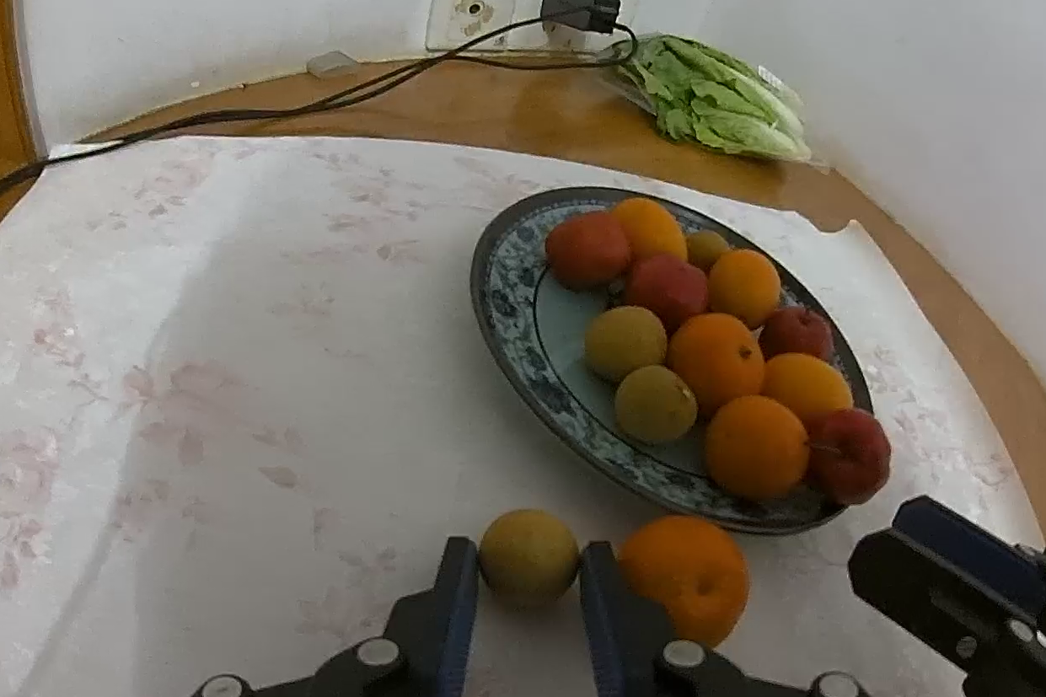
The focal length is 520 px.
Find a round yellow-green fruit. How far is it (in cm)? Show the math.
Position in the image: (528, 551)
Edges: (528, 509), (528, 606)
Size in pixels = 606 - 509 = 97 px
Physical size ≈ 2.3 cm
Depth = focal length · physical size / size in pixels = 520 · 2.3 / 97 = 12.3 cm
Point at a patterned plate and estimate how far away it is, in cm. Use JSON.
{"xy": [533, 323], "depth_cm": 18.0}
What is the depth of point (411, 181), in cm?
23.5
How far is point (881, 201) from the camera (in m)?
0.480
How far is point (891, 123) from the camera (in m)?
0.418
